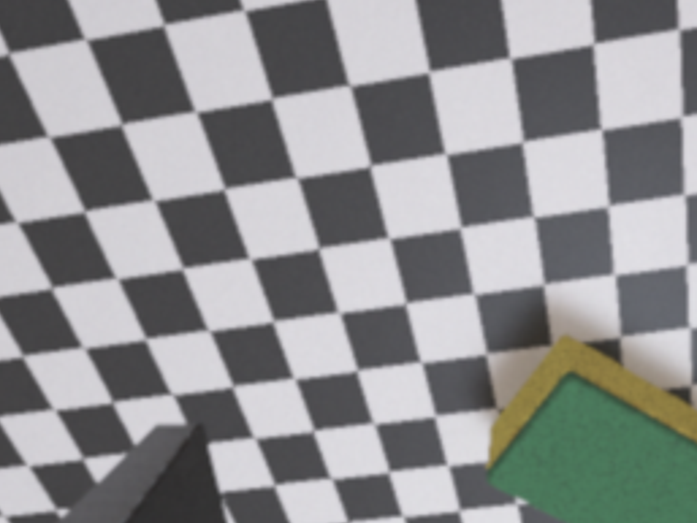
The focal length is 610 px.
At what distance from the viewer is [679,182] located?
0.624 feet

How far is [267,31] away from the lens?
0.694 ft

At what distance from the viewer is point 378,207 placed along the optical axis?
0.223 metres

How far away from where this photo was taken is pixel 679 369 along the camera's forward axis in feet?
0.702

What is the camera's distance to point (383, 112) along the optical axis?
0.690ft
